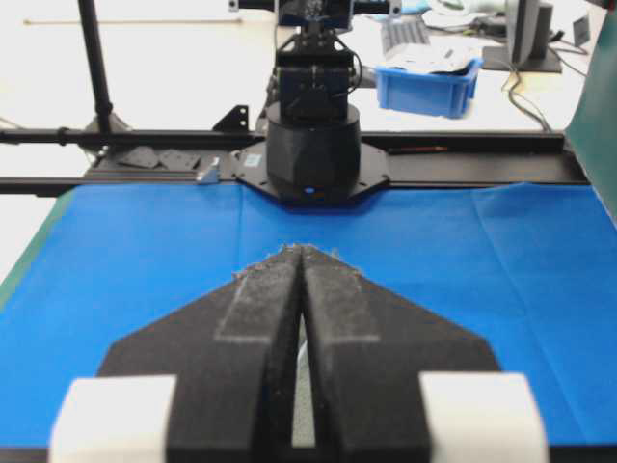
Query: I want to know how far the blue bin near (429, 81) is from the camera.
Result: 44.9 in.
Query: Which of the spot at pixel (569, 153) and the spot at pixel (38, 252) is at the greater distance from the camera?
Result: The spot at pixel (569, 153).
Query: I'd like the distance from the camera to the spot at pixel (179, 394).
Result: 3.0 in.
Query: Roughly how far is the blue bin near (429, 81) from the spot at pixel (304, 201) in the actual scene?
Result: 19.4 in.
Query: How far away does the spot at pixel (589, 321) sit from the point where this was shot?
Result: 24.0 in.
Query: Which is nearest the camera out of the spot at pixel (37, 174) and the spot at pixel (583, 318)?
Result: The spot at pixel (583, 318).
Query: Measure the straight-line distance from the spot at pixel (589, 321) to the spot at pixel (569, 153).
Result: 16.5 in.
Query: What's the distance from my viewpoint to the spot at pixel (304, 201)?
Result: 30.5 in.
